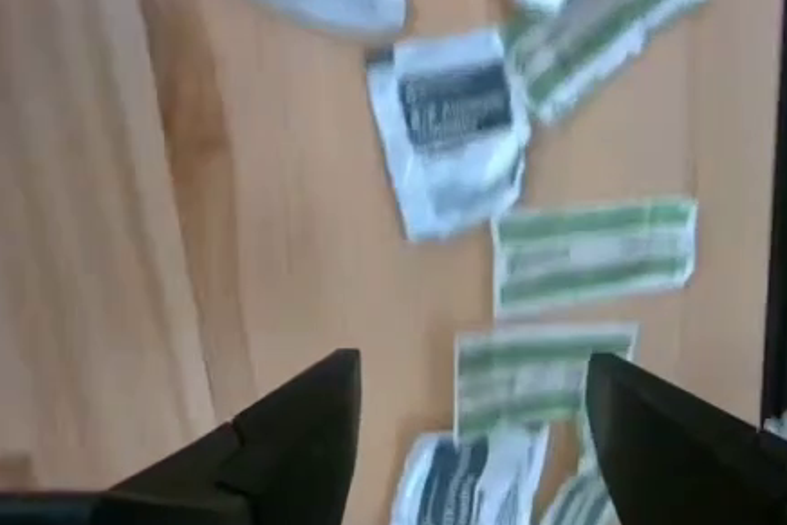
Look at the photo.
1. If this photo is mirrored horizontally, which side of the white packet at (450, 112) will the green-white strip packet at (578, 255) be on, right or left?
left
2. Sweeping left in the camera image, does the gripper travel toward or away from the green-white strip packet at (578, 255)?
away from
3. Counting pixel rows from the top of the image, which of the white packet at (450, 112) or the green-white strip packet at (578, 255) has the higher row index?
the green-white strip packet
